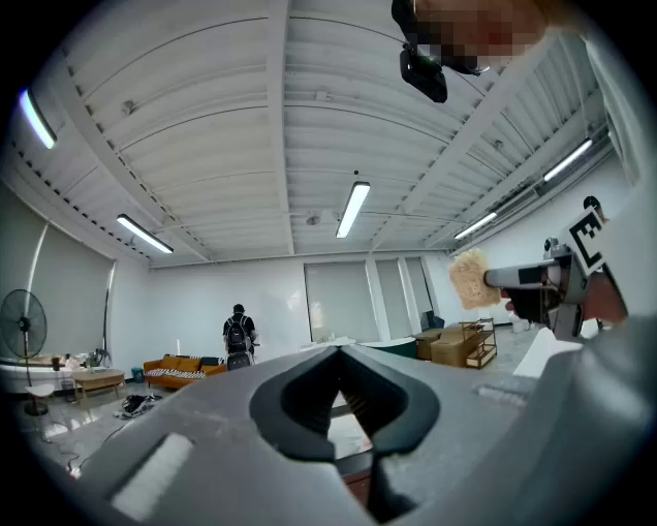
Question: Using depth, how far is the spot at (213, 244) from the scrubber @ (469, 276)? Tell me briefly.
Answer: Roughly 3.4 meters.

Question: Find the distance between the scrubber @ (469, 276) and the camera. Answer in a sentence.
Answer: I'd estimate 0.2 meters.

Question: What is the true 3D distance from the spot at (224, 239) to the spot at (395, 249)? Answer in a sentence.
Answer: The distance is about 3.6 meters.

